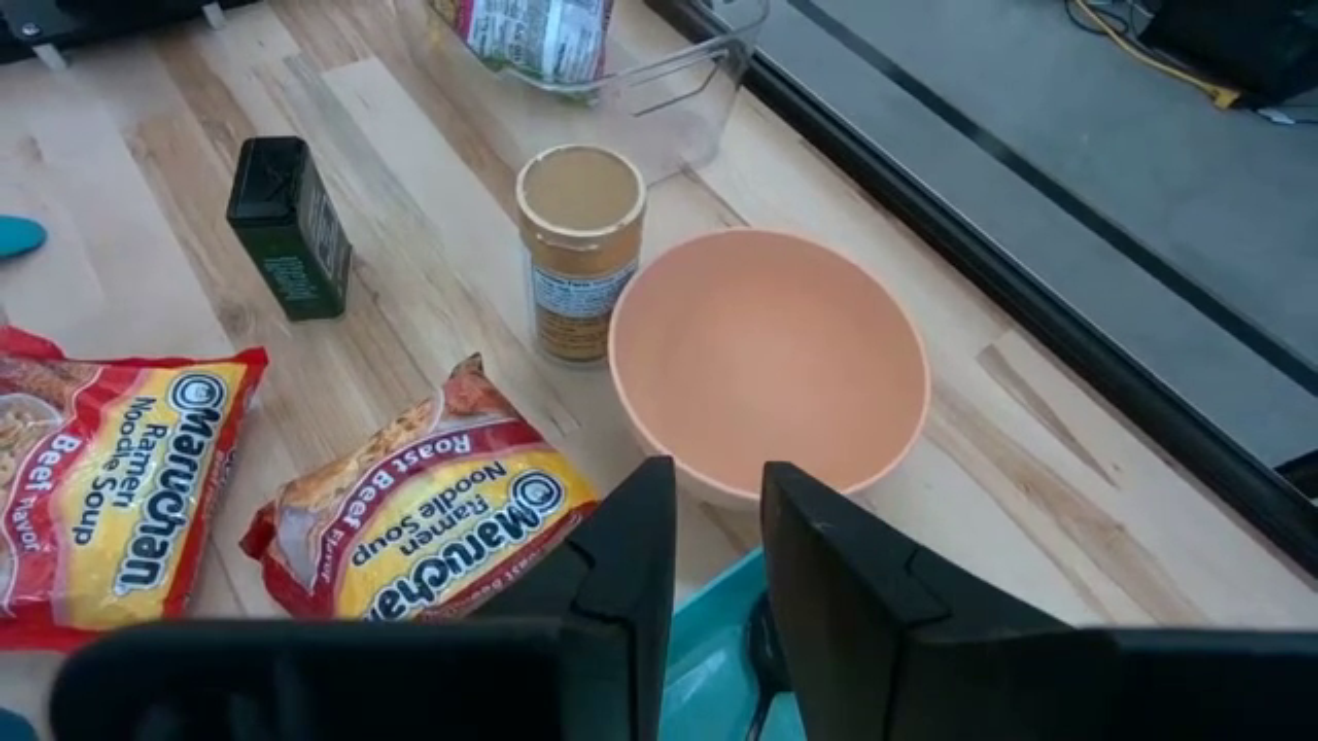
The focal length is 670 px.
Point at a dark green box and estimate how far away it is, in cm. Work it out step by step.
Location: (281, 215)
Edges: (248, 140), (326, 317)
Apparent span = √((326 - 248)² + (317 - 140)²) = 193 px
Real span ≈ 9.6 cm
Distance = focal length × real span / apparent span = 670 × 9.6 / 193 = 33.3 cm
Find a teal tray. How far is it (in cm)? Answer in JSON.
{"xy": [711, 692], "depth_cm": 29.1}
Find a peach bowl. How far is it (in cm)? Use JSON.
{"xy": [767, 350], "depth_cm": 37.2}
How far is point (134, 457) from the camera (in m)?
0.282
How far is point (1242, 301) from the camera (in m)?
1.700
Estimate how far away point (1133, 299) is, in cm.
166.4
